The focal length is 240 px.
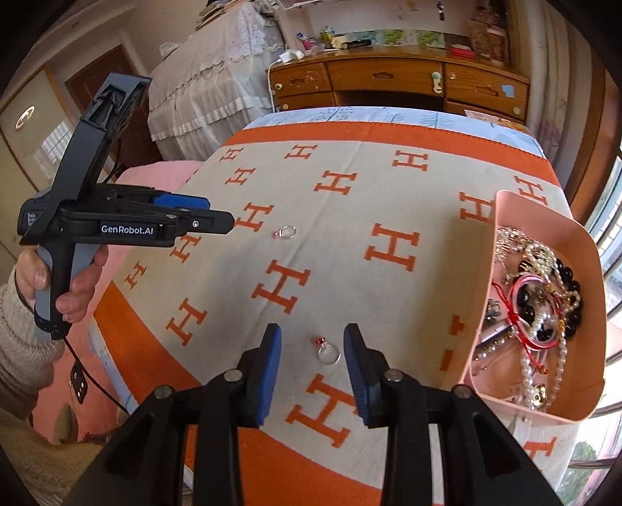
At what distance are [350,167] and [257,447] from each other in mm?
323

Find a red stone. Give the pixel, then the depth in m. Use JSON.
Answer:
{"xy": [320, 341], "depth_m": 0.179}

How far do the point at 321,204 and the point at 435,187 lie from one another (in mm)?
136

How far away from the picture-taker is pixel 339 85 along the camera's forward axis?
82.3 centimetres

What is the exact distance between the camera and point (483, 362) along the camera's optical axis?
127 millimetres

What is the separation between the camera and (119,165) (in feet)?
6.787

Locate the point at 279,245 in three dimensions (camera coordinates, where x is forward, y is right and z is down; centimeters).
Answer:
(24.7, -3.4, -2.4)

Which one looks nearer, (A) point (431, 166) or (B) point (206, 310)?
(B) point (206, 310)

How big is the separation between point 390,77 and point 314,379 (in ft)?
3.371

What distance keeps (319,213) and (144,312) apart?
0.260 meters

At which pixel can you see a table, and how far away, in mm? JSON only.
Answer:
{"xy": [447, 116], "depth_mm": 330}

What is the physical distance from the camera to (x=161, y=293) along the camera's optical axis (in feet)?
0.862

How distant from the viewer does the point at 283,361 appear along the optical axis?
0.178m

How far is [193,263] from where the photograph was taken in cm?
27.3

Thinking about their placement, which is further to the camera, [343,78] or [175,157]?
[175,157]

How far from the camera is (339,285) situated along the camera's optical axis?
7.97 inches

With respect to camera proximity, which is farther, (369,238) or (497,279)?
(369,238)

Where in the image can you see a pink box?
[544, 217]

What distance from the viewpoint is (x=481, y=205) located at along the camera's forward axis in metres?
0.205

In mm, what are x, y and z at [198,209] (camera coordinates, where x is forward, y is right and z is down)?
(162, -86, -44)
